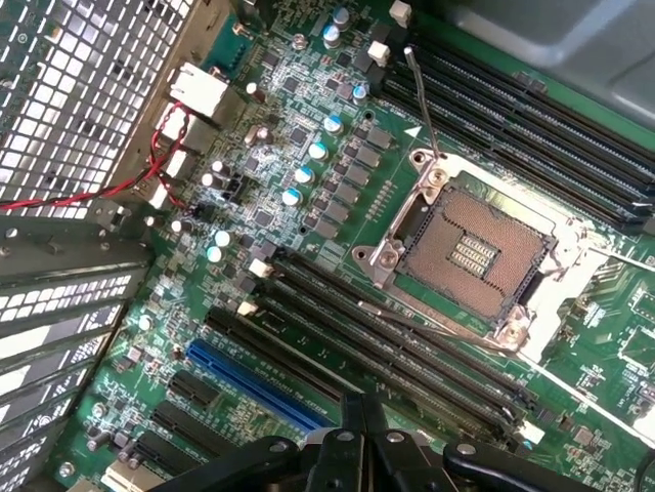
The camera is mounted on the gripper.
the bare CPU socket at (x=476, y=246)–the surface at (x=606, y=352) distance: 8.1 cm
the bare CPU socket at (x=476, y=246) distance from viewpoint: 19.9 cm
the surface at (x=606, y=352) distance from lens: 19.5 cm
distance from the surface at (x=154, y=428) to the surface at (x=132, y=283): 8.4 cm
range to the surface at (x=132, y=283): 21.4 cm
